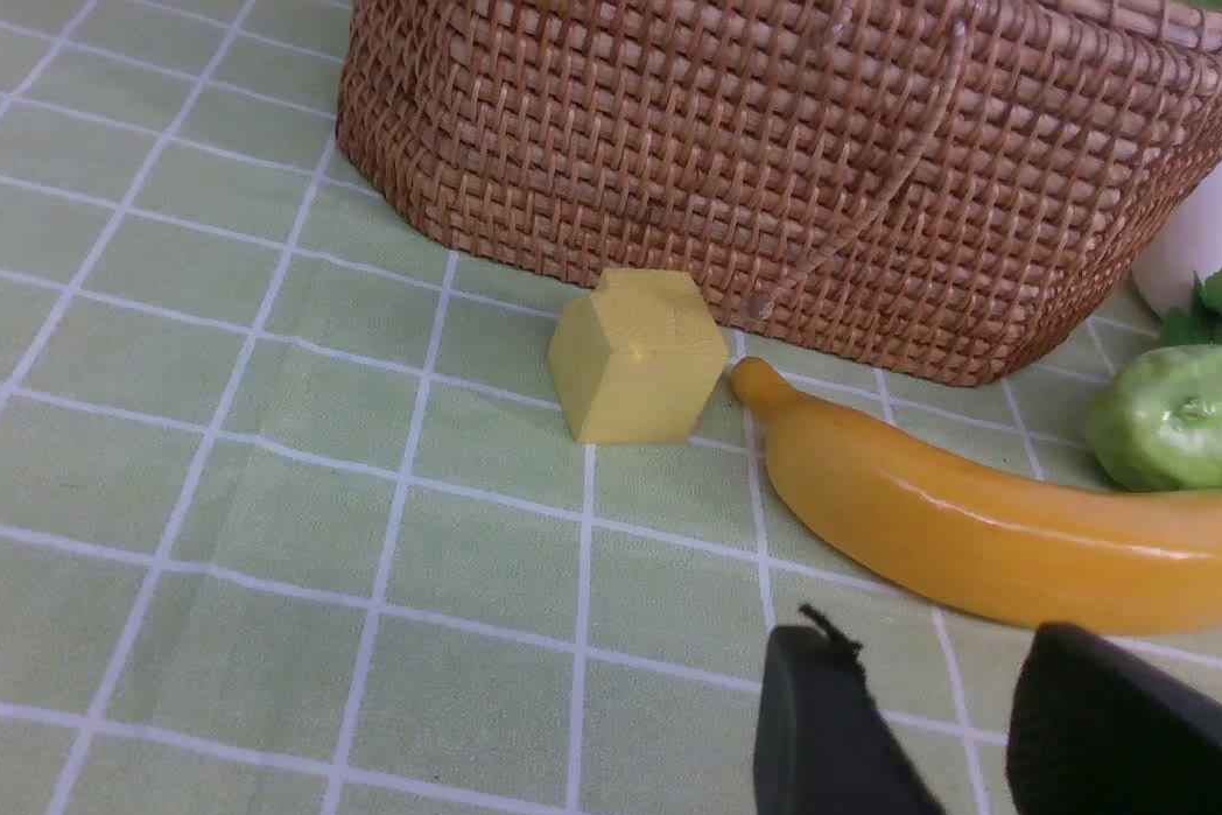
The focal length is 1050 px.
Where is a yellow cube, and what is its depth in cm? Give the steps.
Position in the image: (638, 351)
Edge pixels: (638, 269), (638, 442)
Apparent size = 442 - 269 = 173 px
True size ≈ 4.5 cm
Depth = focal length * true size / apparent size = 1050 * 4.5 / 173 = 27.3 cm
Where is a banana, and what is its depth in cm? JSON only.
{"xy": [1136, 563], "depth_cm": 24.5}
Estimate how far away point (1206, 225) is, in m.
0.398
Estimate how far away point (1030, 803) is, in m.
0.109
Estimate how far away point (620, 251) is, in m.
0.310
